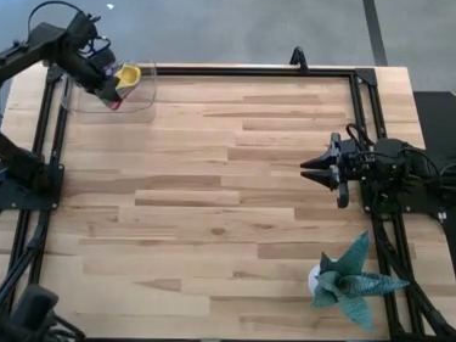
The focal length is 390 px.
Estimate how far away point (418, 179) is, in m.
0.826
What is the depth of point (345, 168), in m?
0.856
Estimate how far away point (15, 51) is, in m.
0.761
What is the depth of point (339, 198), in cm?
82.4
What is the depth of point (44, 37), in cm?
81.2
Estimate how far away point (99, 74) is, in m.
0.960
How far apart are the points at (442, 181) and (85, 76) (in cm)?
87.8
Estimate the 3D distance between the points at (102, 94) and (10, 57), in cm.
22.1
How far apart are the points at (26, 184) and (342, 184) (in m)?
0.744
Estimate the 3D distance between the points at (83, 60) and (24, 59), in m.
0.177
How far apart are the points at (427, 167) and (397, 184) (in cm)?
8.7
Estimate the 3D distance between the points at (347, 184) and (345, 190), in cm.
1.9
